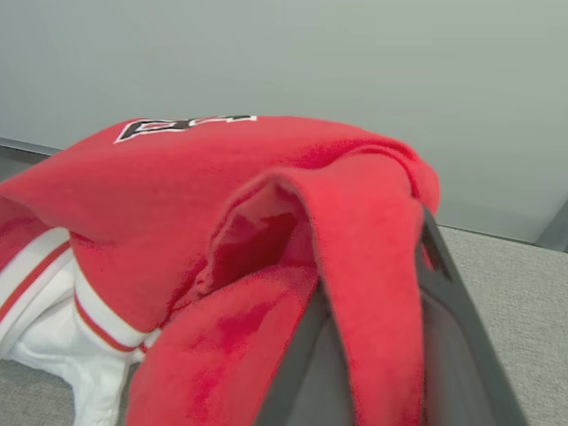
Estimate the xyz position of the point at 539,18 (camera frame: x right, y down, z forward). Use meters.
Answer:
(0.261, -0.203, 0.393)

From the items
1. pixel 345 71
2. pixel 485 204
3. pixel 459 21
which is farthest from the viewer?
pixel 485 204

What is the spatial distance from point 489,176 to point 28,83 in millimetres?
663

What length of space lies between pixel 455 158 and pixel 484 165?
4.2 centimetres

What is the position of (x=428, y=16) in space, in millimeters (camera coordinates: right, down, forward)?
(152, -211, 430)

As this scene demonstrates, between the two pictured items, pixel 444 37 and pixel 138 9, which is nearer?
pixel 444 37

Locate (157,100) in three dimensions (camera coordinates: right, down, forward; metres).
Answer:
(-0.170, -0.154, 0.627)

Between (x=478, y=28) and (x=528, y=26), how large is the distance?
5.2 centimetres

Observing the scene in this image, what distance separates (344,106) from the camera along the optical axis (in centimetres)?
54.5

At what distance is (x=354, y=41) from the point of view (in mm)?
477

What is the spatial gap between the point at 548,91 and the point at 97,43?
0.559 metres

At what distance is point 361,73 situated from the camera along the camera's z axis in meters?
0.505

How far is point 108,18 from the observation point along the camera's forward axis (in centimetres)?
54.9

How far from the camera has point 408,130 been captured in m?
0.544

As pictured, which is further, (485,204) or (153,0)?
(485,204)

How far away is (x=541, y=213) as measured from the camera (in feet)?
1.920

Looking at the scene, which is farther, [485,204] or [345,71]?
[485,204]

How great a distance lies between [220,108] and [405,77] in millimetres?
253

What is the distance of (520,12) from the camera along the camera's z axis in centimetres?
39.6

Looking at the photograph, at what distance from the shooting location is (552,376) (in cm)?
25.4

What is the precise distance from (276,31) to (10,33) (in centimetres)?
35.7

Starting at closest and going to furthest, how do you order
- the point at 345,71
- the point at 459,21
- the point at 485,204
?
the point at 459,21
the point at 345,71
the point at 485,204

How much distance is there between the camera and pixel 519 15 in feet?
1.308
